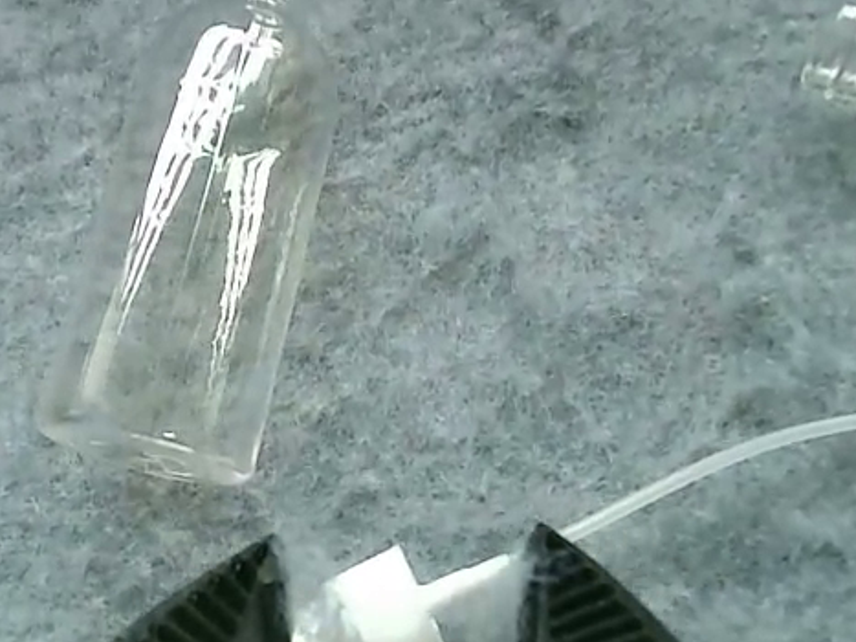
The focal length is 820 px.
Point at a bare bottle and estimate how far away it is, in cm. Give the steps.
Position in the image: (158, 386)
Edge pixels: (101, 205), (304, 256)
Apparent size = sqrt((304 - 101)**2 + (256 - 205)**2) = 209 px
Physical size ~ 5.0 cm
Depth = focal length * physical size / apparent size = 820 * 5.0 / 209 = 19.6 cm
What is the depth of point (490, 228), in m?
0.182
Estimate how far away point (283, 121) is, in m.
0.195
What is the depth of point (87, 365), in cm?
18.5
